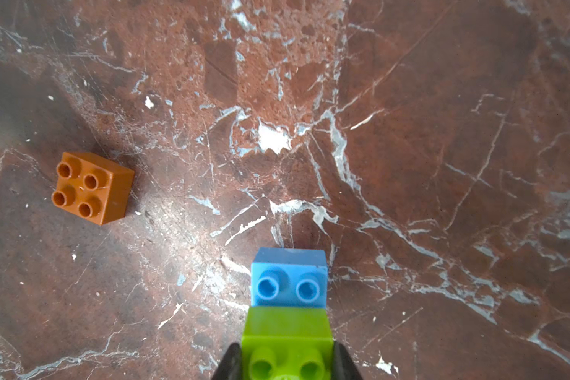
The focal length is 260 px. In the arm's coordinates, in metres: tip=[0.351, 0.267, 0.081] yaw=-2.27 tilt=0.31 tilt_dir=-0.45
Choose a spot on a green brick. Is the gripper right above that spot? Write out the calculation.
Green brick: at (286, 325)
Spot straight below the gripper: (285, 354)
Offset right in the picture ≈ 0.000 m
Offset up in the picture ≈ 0.011 m
Picture right, in the arm's axes = (cos(yaw), sin(yaw)) = (cos(-2.27), sin(-2.27)) = (-0.644, -0.765)
Picture up, in the arm's axes = (-sin(yaw), cos(yaw)) = (0.765, -0.644)
Move = offset right × picture right + offset up × picture up = 0.000 × (-0.644, -0.765) + 0.011 × (0.765, -0.644) = (0.008, -0.007) m
Target = tip + move = (0.351, 0.267) + (0.008, -0.007) = (0.359, 0.260) m
Length of the move = √(0.008² + (-0.007)²) = 0.011 m
Lined up (within 0.02 m)? 0.011 < 0.02, so yes
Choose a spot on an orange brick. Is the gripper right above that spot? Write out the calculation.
Orange brick: at (93, 189)
Spot straight below the gripper: (285, 354)
Offset right in the picture ≈ -0.112 m
Offset up in the picture ≈ 0.051 m
Picture right, in the arm's axes = (cos(yaw), sin(yaw)) = (cos(-2.27), sin(-2.27)) = (-0.644, -0.765)
Picture up, in the arm's axes = (-sin(yaw), cos(yaw)) = (0.765, -0.644)
Move = offset right × picture right + offset up × picture up = -0.112 × (-0.644, -0.765) + 0.051 × (0.765, -0.644) = (0.111, 0.053) m
Target = tip + move = (0.351, 0.267) + (0.111, 0.053) = (0.462, 0.320) m
Length of the move = √(0.111² + 0.053²) = 0.123 m
Lined up (within 0.02 m)? 0.123 ≥ 0.02, so no
